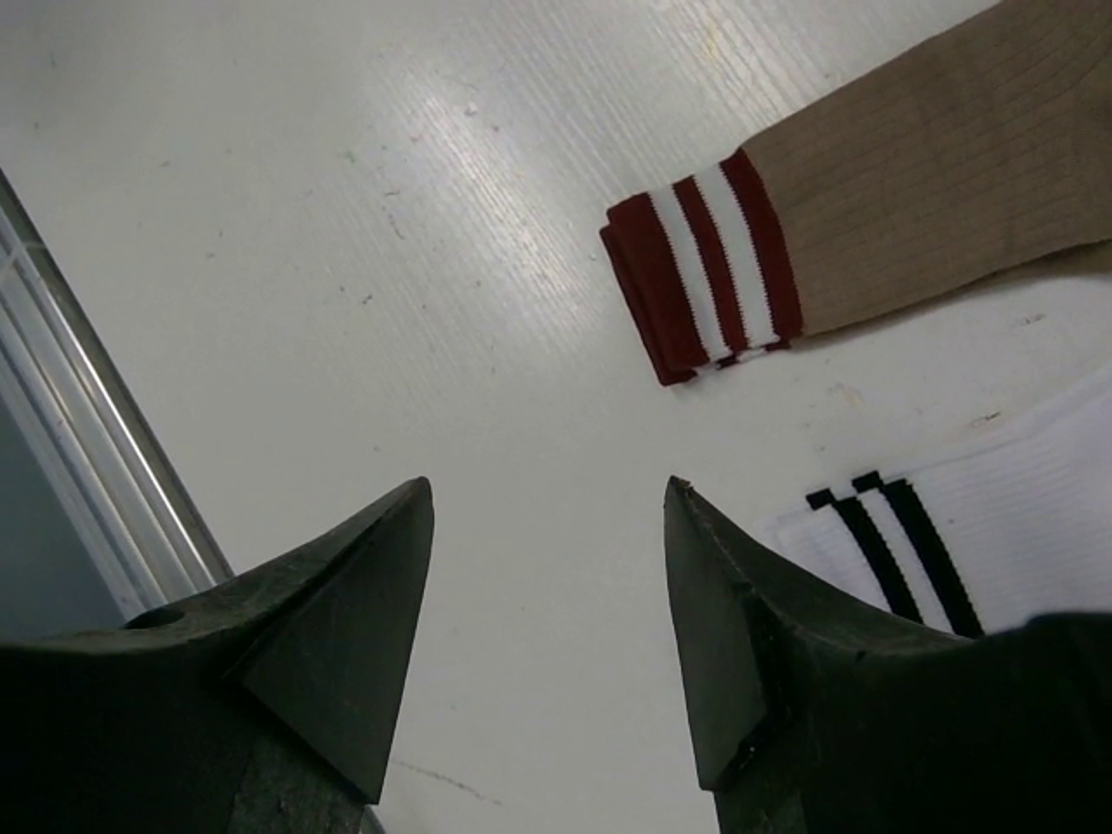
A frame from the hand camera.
Query: Would the sock at (951, 169) sit on the left once the photo is rotated through 180 degrees?
Result: yes
Query: From the camera's view, the sock at (951, 169) is on which side of the maroon-and-white striped cuff: left or right?
Result: right
